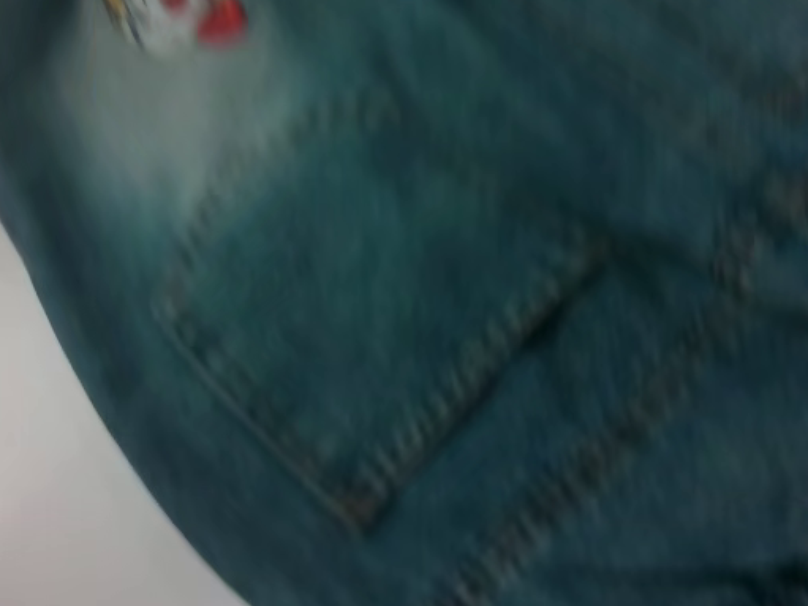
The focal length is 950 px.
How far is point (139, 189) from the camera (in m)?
0.372
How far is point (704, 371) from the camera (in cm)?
27.0
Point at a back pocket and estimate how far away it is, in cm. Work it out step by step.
Location: (348, 295)
Opposite edges: (238, 415), (445, 170)
Span in the image = √((445 − 238)² + (415 − 170)²) = 321 px
Real span ≈ 10.7 cm
Depth = focal length × real span / span in the image = 950 × 10.7 / 321 = 31.7 cm
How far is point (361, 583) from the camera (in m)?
0.278
